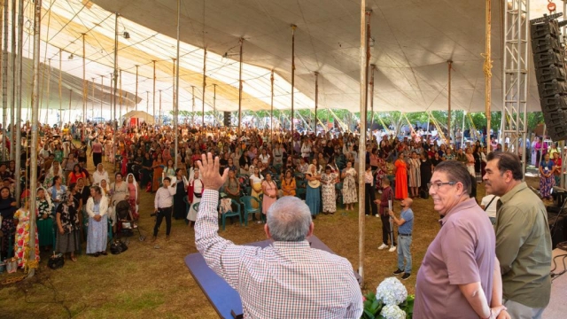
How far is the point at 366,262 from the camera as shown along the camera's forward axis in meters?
6.62

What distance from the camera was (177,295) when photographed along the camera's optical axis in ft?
17.4

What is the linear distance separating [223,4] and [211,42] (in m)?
4.05

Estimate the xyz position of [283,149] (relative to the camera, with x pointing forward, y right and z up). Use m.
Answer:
(14.64, -0.02, 0.36)

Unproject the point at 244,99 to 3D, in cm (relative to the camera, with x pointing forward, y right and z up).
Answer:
(2858, -266, 413)

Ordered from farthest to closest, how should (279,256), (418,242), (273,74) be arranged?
(273,74) > (418,242) > (279,256)

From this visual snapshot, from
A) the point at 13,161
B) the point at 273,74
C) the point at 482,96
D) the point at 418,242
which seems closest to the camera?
the point at 418,242

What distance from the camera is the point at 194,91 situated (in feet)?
102

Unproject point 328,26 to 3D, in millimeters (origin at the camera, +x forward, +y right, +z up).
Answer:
(11727, 1269, 3781)

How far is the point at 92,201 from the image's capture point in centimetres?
668

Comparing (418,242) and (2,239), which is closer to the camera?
(2,239)

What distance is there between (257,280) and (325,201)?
8.42 meters

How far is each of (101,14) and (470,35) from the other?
39.1ft

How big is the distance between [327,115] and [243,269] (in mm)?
53904

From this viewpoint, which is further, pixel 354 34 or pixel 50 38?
pixel 50 38

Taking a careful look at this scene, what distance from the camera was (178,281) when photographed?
19.0 feet

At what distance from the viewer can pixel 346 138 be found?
19.4 m

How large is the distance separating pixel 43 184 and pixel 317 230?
5.91 meters

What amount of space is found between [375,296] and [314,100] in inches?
857

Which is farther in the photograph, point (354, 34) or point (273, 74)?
point (273, 74)

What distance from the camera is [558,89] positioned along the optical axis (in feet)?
16.6

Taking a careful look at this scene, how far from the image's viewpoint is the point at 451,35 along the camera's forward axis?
35.8 feet

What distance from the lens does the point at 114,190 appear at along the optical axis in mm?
8008
